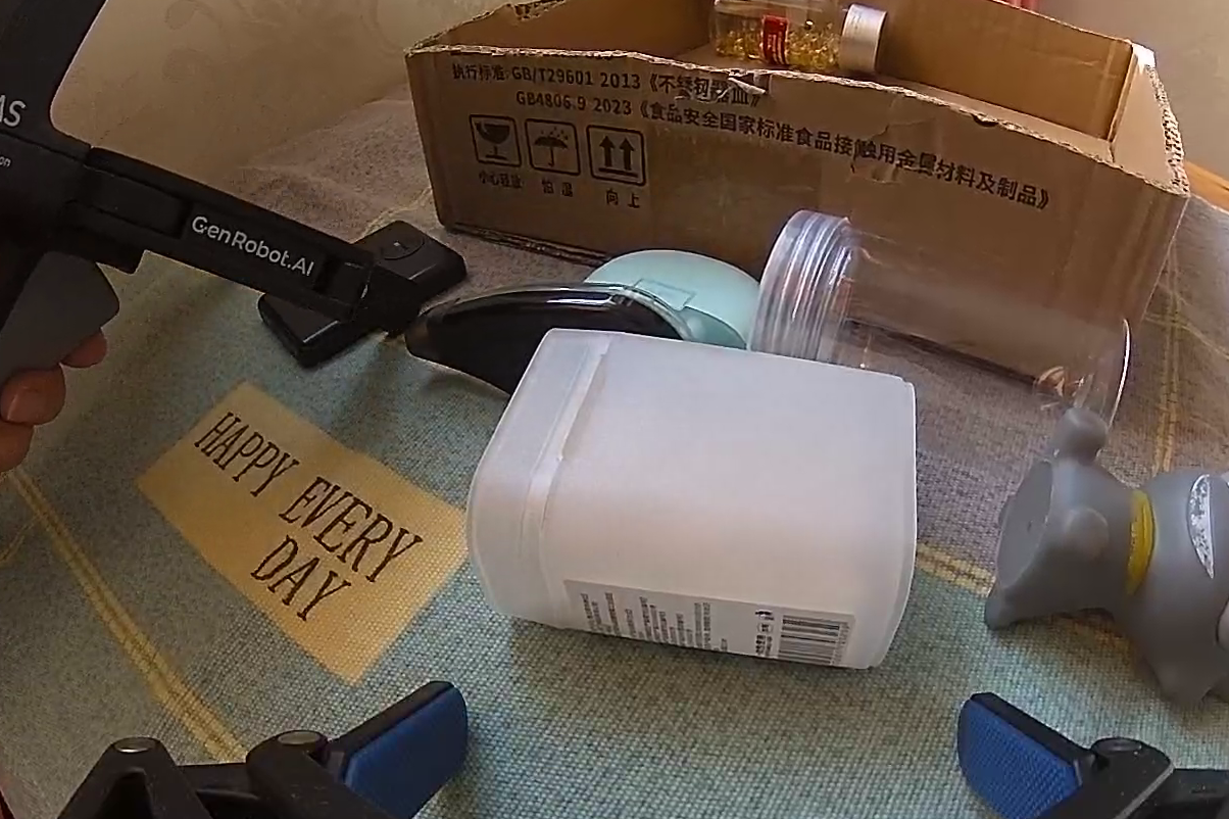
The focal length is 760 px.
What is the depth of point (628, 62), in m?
0.189
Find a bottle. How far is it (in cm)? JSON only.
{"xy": [766, 23], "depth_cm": 33.7}
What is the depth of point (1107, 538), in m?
0.138
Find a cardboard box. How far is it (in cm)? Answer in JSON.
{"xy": [1009, 157], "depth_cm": 16.6}
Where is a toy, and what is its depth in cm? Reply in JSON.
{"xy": [1174, 559], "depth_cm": 13.7}
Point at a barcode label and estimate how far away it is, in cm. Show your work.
Location: (804, 637)
Endpoints: (780, 637), (844, 644)
Size in the image = sqrt((844 - 780)**2 + (644 - 637)**2) = 64 px
Real size ~ 1.2 cm
Depth = focal length * real size / size in the image = 760 * 1.2 / 64 = 14.2 cm
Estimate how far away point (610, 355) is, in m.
0.158
